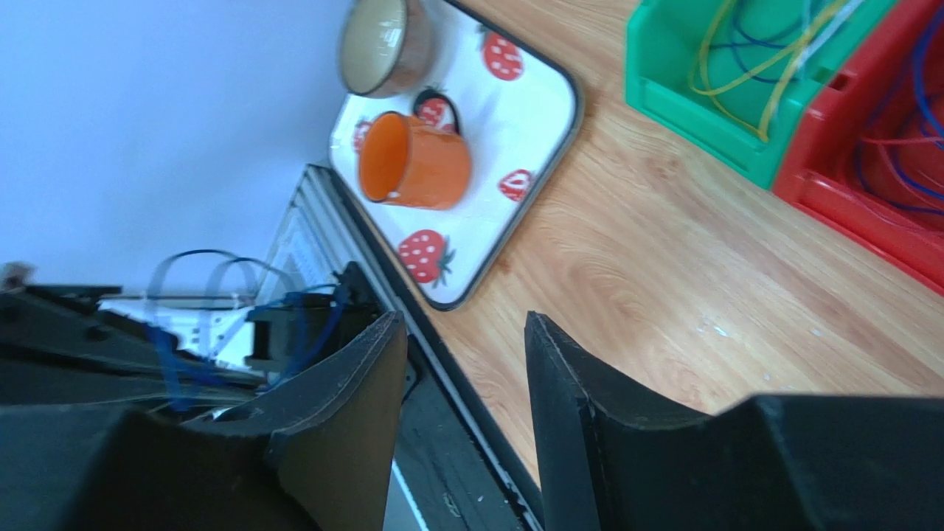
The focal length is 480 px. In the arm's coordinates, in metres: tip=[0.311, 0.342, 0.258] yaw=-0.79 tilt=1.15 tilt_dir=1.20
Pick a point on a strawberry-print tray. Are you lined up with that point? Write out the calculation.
Strawberry-print tray: pixel (499, 96)
Spot straight below the gripper: (708, 313)
Error right in the image ≈ -0.180 m
Error up in the image ≈ 0.215 m
Image right, in the arm's axes = (cos(yaw), sin(yaw)) = (cos(-0.79), sin(-0.79)) = (0.704, -0.710)
Image up, in the arm's axes = (-sin(yaw), cos(yaw)) = (0.710, 0.704)
Move = error right * image right + error up * image up = -0.180 * (0.704, -0.710) + 0.215 * (0.710, 0.704) = (0.026, 0.279) m
New position = tip + move = (0.311, 0.342) + (0.026, 0.279) = (0.337, 0.621) m
Distance to move = sqrt(0.026^2 + 0.279^2) = 0.280 m
Lined up (within 0.02 m)? 0.280 >= 0.02, so no
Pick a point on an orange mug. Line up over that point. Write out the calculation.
Orange mug: pixel (414, 168)
Spot straight below the gripper: (708, 313)
Error right in the image ≈ -0.221 m
Error up in the image ≈ 0.135 m
Image right, in the arm's axes = (cos(yaw), sin(yaw)) = (cos(-0.79), sin(-0.79)) = (0.704, -0.710)
Image up, in the arm's axes = (-sin(yaw), cos(yaw)) = (0.710, 0.704)
Move = error right * image right + error up * image up = -0.221 * (0.704, -0.710) + 0.135 * (0.710, 0.704) = (-0.060, 0.252) m
New position = tip + move = (0.311, 0.342) + (-0.060, 0.252) = (0.251, 0.594) m
Distance to move = sqrt((-0.060)^2 + 0.252^2) = 0.259 m
Lined up already (within 0.02 m)? 0.259 >= 0.02, so no
